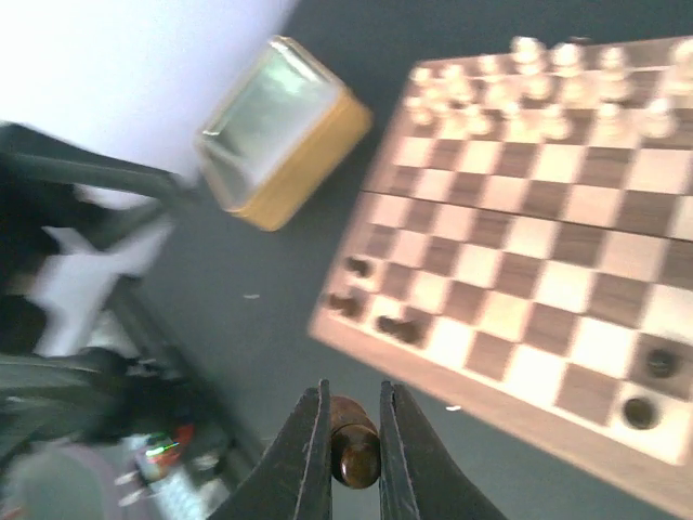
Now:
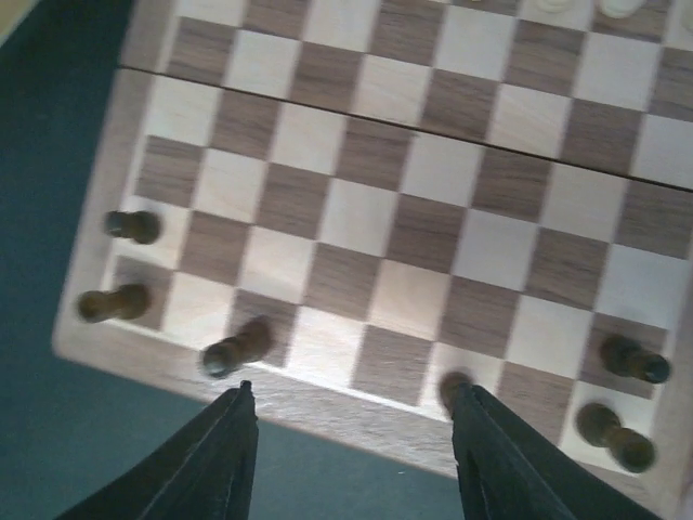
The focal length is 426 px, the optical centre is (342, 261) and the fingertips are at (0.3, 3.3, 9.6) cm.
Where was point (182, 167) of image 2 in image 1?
[386, 239]
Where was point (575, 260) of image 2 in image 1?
[622, 294]
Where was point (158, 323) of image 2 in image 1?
[362, 321]
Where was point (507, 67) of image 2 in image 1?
[580, 175]
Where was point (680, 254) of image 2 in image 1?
out of view
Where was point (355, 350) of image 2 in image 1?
[467, 345]
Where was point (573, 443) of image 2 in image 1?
[620, 428]
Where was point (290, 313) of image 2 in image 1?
[431, 320]
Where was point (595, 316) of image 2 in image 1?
[638, 334]
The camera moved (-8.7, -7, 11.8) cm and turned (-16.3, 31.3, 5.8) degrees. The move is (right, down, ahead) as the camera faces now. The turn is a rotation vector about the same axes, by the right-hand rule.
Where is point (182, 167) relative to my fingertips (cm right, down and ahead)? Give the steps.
In image 1: (386, 239)
Lens distortion: small
With the camera's turn undone = (386, 239) rotated by (16.3, -31.3, -5.8) degrees = (123, 108)
Shift in x = 123 - 182 = -59 px
Pixels from centre = 123 - 342 = -219 px
Depth = (focal length * move right - pixels from centre * move ahead) / shift = (426 * (-8.7) - (-219) * 11.8) / (-59) = (-3706.2 - (-2584.2)) / (-59) = -1122 / (-59) = 19.0 cm
Right of the camera = (x - centre x) * depth / focal length = (182 - 342) * 19.0 / 426 = -7.1 cm
Down from the camera = (y - centre y) * depth / focal length = (167 - 261) * 19.0 / 426 = -4.2 cm
Offset = (right, down, depth) - fingertips = (-7.1, -4.2, 19.0) - (0.3, 3.3, 9.6) = (-7.4, -7.5, 9.4) cm
If I closed now, would that point be between the fingertips? no
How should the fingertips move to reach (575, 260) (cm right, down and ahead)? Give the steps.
In image 1: (622, 294)
Lens distortion: small
With the camera's turn undone = (622, 294) rotated by (16.3, -31.3, -5.8) degrees = (355, 160)
Shift in x = 355 - 575 = -220 px
Pixels from centre = 355 - 342 = 13 px
Depth = (focal length * move right - pixels from centre * move ahead) / shift = (426 * (-8.7) - 13 * 11.8) / (-220) = (-3706.2 - 153.4) / (-220) = -3859.6 / (-220) = 17.5 cm
Right of the camera = (x - centre x) * depth / focal length = (575 - 342) * 17.5 / 426 = 9.6 cm
Down from the camera = (y - centre y) * depth / focal length = (260 - 261) * 17.5 / 426 = 0.0 cm
Offset = (right, down, depth) - fingertips = (9.6, 0.0, 17.5) - (0.3, 3.3, 9.6) = (9.3, -3.3, 7.9) cm
If I closed now, would that point be between the fingertips? no
